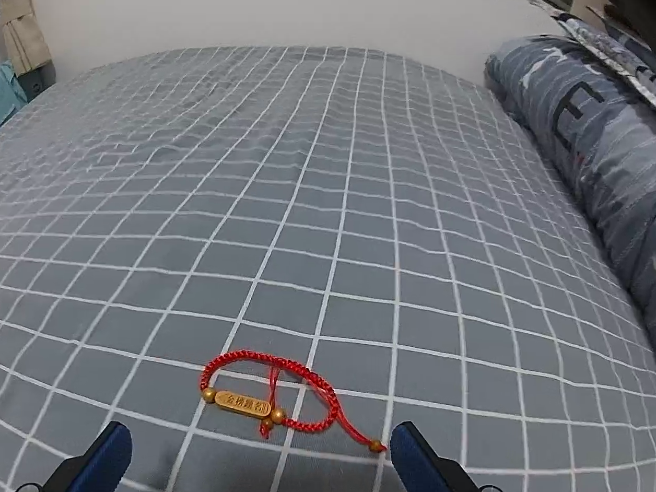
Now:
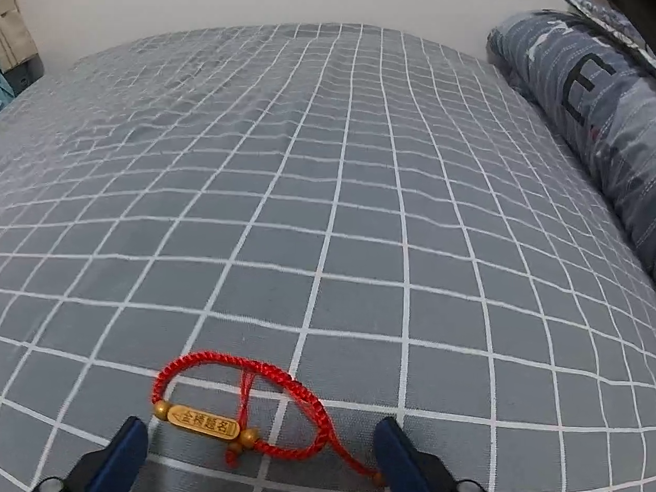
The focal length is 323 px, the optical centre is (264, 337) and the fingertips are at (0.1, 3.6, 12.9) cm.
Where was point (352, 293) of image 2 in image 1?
[354, 308]
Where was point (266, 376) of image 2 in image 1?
[290, 370]
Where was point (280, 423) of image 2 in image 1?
[300, 405]
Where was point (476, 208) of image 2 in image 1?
[460, 236]
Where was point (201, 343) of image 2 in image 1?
[237, 345]
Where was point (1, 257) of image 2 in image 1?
[37, 262]
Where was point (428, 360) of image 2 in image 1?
[412, 361]
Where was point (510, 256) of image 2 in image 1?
[487, 278]
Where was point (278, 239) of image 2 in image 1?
[294, 262]
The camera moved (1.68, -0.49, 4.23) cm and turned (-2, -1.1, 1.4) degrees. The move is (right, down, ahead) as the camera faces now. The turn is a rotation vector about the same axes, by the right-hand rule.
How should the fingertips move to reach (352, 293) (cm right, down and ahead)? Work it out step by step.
In image 1: (354, 308)
Lens distortion: small
Without the rotation = (354, 308) rotated by (2, 1.1, -1.4) degrees = (360, 294)
Parallax in x = 360 - 352 = 8 px, too small to triangulate
Estimated depth ~ 16.5 cm
Right of the camera ~ 4.7 cm
Down from the camera ~ -2.3 cm
From the fingertips = (right, down, depth) - fingertips = (4.7, -2.3, 16.5) - (0.1, 3.6, 12.9) = (4.6, -5.9, 3.6) cm
Between the fingers? no
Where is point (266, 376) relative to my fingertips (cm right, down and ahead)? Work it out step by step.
In image 1: (290, 370)
Lens distortion: small
Without the rotation = (290, 370) rotated by (2, 1.1, -1.4) degrees = (297, 358)
Parallax in x = 297 - 266 = 31 px
Pixels from centre = 297 - 264 = 33 px
Depth = (focal length * move right - pixels from centre * move ahead) / parallax = (323 * 1.68 - 33 * 4.23) / 31 = (542.64 - 139.59) / 31 = 403.05 / 31 = 13.0 cm
Right of the camera = (x - centre x) * depth / focal length = (266 - 264) * 13.0 / 323 = 0.1 cm
Down from the camera = (y - centre y) * depth / focal length = (376 - 337) * 13.0 / 323 = 1.6 cm
From the fingertips = (right, down, depth) - fingertips = (0.1, 1.6, 13.0) - (0.1, 3.6, 12.9) = (0.0, -2.0, 0.1) cm
Between the fingers? no
